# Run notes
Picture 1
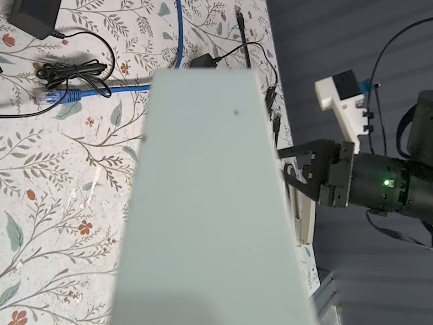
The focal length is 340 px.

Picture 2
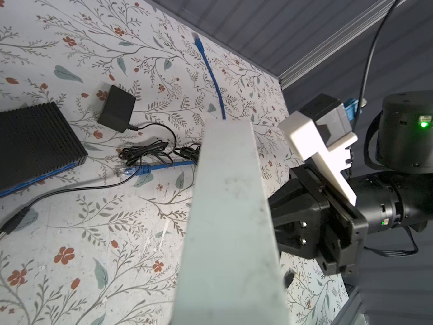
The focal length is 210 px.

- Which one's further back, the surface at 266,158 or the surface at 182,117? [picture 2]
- the surface at 266,158
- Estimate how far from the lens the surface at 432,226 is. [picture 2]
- 0.518 m
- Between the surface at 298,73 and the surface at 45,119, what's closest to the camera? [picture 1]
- the surface at 45,119
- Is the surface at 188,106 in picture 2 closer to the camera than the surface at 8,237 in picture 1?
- no
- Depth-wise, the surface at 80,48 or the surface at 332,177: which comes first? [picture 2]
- the surface at 332,177
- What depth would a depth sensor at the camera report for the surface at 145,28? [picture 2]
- 0.414 m
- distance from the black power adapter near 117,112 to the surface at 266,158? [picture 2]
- 0.373 m
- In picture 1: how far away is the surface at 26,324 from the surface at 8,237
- 0.068 m
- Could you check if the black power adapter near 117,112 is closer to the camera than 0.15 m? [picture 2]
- no
